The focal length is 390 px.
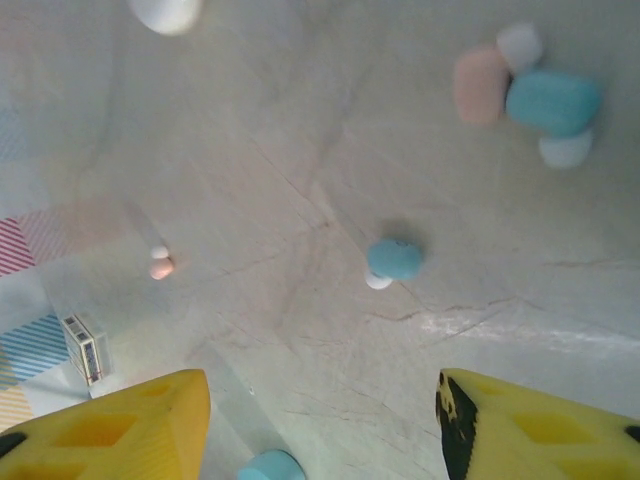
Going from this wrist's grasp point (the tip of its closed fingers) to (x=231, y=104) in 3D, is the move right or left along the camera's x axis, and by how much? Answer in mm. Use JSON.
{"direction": "left", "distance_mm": 43}

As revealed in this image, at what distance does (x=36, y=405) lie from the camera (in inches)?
25.63

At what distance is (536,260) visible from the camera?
126 millimetres

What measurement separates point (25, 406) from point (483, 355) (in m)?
0.76

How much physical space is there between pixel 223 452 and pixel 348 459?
0.17 m

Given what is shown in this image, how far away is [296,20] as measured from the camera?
0.510 ft

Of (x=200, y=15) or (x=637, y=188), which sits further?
(x=200, y=15)

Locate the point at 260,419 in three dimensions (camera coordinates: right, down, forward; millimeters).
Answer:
(-40, 130, 286)

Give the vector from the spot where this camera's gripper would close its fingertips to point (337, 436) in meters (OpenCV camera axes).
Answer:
(0.011, 0.079, 0.136)

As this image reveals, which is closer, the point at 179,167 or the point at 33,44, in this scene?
the point at 179,167

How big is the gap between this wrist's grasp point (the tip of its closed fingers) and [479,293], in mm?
78

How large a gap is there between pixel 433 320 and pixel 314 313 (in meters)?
0.07

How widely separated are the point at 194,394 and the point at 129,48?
0.772 feet

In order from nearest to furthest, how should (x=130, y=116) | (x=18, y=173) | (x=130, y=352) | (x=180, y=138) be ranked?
(x=180, y=138) < (x=130, y=116) < (x=130, y=352) < (x=18, y=173)

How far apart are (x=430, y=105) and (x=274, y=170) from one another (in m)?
0.08

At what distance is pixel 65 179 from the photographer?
394 millimetres

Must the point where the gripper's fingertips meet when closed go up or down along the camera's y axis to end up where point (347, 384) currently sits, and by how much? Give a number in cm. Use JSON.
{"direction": "down", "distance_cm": 4.1}

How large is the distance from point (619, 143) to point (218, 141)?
17.4 centimetres

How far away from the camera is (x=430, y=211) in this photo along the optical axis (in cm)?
14.5

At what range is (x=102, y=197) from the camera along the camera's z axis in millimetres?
346

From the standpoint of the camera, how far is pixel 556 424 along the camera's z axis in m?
0.07

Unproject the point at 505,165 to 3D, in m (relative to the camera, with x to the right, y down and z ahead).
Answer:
(0.060, -0.024, 0.123)

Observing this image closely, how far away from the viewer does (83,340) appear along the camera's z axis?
20.31 inches

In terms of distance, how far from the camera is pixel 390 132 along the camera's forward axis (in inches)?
5.70

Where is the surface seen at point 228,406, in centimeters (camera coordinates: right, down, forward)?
(-7.0, 13.3, 31.4)

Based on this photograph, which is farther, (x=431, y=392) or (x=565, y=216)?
(x=431, y=392)

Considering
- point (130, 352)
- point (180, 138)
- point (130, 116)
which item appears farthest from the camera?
point (130, 352)
